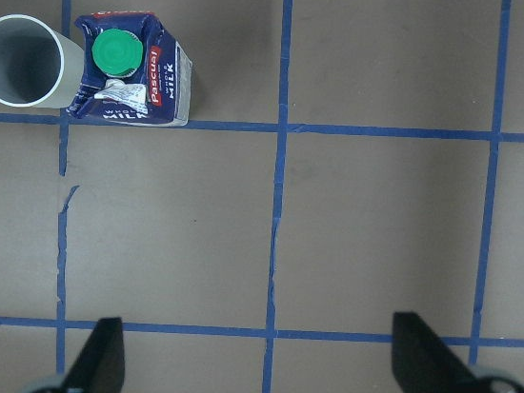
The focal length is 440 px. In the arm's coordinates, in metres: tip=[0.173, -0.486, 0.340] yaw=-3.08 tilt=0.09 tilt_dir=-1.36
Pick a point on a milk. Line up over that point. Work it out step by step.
Milk: at (134, 75)
Going straight down, the gripper lands at: (238, 208)
Offset right in the picture ≈ -0.074 m
Offset up in the picture ≈ 0.118 m
Picture right, in the arm's axes = (cos(yaw), sin(yaw)) = (cos(-3.08), sin(-3.08)) = (-0.998, -0.062)
Picture up, in the arm's axes = (-sin(yaw), cos(yaw)) = (0.062, -0.998)
Move = offset right × picture right + offset up × picture up = -0.074 × (-0.998, -0.062) + 0.118 × (0.062, -0.998) = (0.081, -0.113) m
Goal = tip + move = (0.173, -0.486) + (0.081, -0.113) = (0.254, -0.599) m
Distance to move = √(0.081² + (-0.113)²) = 0.139 m
Lined up before the move (within 0.02 m)? 0.139 ≥ 0.02, so no
